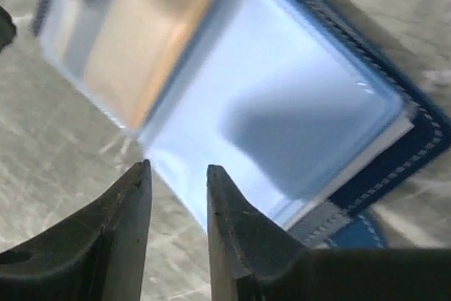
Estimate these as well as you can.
distance gripper fingertips→the wallet at <187, 30>? [centimeters] Answer in JSON. Answer: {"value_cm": 5.1}
